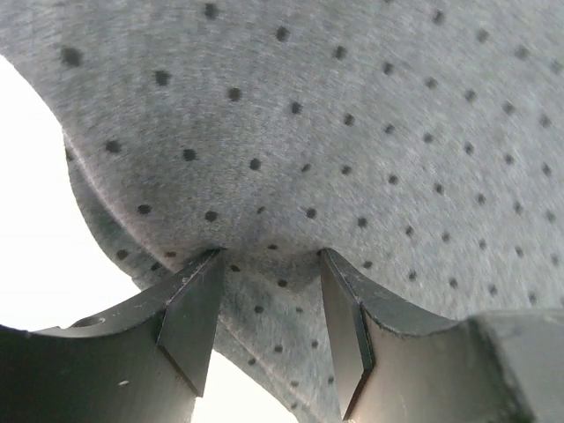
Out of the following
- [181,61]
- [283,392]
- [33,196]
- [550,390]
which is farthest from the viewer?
[283,392]

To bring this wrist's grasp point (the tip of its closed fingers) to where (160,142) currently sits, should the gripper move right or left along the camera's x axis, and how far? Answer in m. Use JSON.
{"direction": "left", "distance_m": 0.035}

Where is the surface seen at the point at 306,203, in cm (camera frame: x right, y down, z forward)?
(0.9, -0.5, 13.6)

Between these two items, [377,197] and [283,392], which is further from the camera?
[283,392]

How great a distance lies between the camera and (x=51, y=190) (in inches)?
4.98

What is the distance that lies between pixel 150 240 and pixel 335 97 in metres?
0.086

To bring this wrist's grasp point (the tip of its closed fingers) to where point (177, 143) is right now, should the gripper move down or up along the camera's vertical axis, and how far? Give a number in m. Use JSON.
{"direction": "up", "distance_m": 0.041}

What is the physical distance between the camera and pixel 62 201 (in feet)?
0.423

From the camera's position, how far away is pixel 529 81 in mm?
136

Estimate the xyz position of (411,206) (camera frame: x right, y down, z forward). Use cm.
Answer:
(5.5, -0.4, 14.7)

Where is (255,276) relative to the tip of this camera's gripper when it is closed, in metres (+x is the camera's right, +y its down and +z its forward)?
(-0.007, 0.010, 0.002)

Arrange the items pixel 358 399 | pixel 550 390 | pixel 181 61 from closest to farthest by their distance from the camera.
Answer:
1. pixel 550 390
2. pixel 358 399
3. pixel 181 61

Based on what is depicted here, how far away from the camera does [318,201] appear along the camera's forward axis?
137 mm

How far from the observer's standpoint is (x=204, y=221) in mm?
131

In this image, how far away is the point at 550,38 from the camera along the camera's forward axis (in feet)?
0.426

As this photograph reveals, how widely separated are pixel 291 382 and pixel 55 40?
0.163m

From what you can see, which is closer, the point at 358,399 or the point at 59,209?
the point at 358,399

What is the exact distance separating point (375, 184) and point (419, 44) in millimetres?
53

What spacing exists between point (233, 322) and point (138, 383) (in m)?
0.087

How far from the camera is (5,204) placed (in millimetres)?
125

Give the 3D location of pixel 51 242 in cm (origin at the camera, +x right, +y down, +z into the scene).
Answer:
(-9.2, 1.0, 13.5)

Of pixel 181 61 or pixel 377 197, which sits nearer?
pixel 181 61

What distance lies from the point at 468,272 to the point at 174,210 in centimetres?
13.9

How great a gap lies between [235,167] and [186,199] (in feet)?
0.070

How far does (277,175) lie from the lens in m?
0.128

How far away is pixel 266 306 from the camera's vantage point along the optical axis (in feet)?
0.509

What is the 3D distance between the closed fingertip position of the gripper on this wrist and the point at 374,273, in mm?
48
